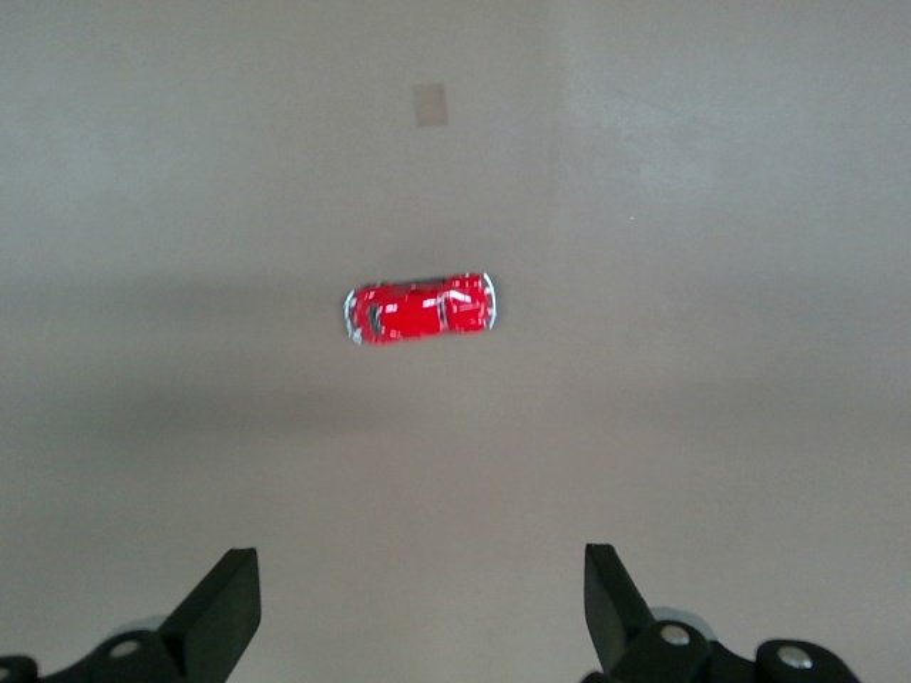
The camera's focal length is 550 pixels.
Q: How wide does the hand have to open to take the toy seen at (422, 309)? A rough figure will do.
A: 4 cm.
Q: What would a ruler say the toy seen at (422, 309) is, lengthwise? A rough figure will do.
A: 12 cm.
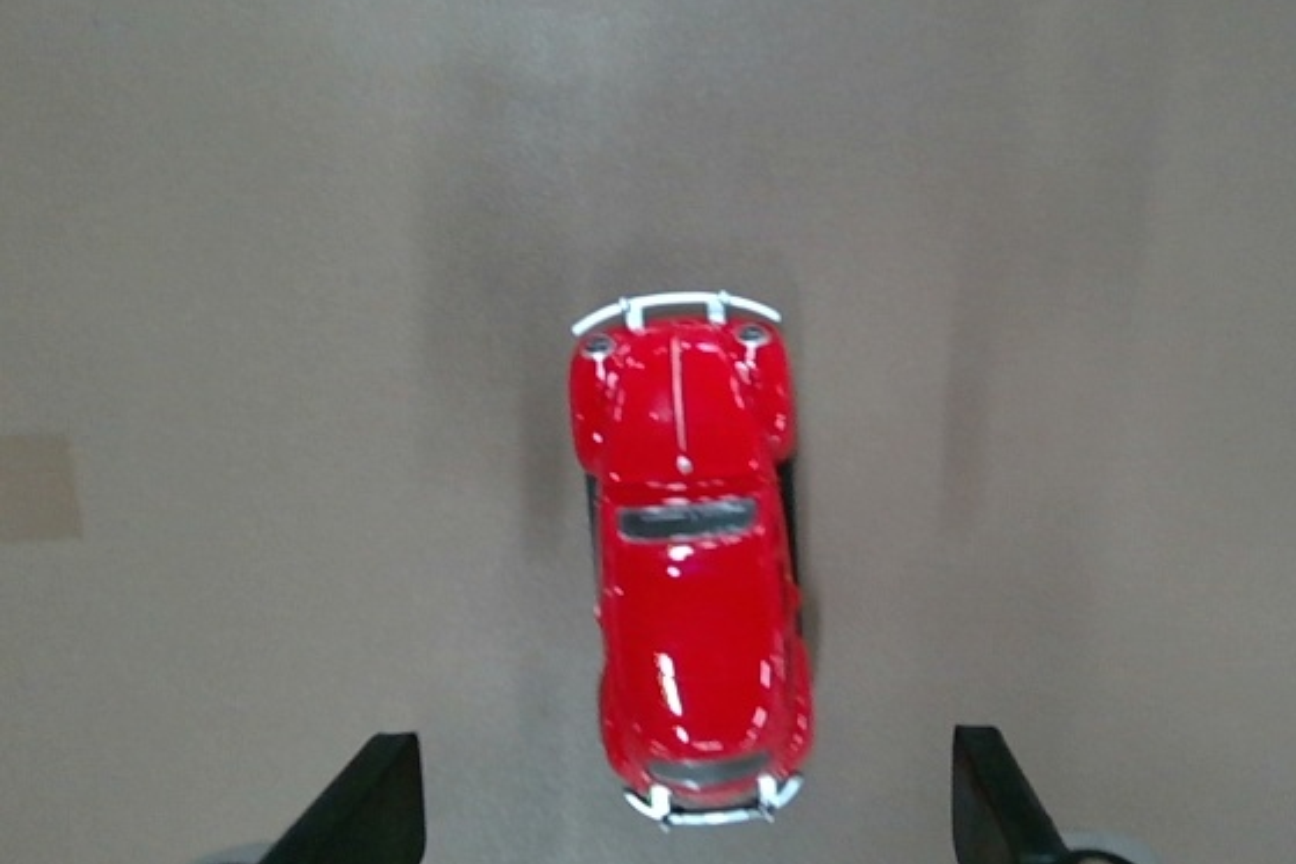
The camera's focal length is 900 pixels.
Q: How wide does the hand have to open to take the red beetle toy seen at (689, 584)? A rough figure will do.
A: 4 cm.
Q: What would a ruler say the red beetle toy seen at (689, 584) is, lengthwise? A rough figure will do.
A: 12 cm.
